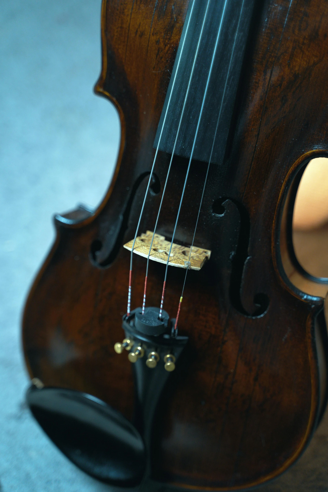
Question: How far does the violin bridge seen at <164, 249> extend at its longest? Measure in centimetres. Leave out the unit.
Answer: 4.1

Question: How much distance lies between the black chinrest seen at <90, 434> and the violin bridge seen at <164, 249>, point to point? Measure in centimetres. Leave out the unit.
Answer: 11.0

